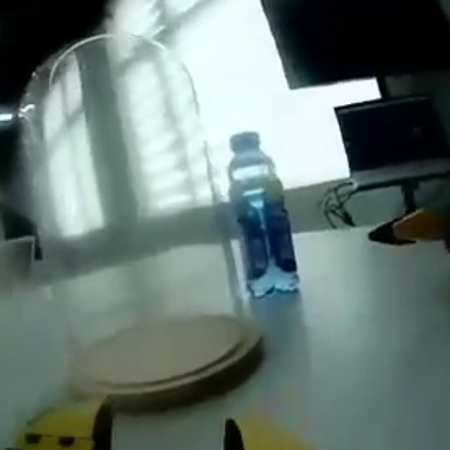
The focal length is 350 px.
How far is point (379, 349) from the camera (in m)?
0.24
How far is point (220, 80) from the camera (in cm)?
167.3
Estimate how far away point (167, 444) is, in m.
0.19
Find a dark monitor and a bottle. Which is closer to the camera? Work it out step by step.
Dark monitor: at (387, 134), depth ≈ 94.6 cm
Bottle: at (256, 191), depth ≈ 42.2 cm
Compare the depths: 42.2 < 94.6
Closer: bottle
